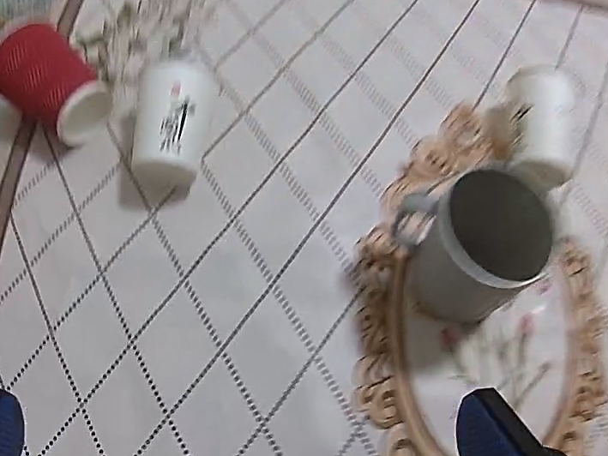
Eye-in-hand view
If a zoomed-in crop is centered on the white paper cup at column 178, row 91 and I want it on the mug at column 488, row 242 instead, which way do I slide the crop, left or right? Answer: right
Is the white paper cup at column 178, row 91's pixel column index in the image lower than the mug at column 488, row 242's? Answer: yes
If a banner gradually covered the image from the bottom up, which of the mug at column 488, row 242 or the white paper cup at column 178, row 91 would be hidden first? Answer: the mug
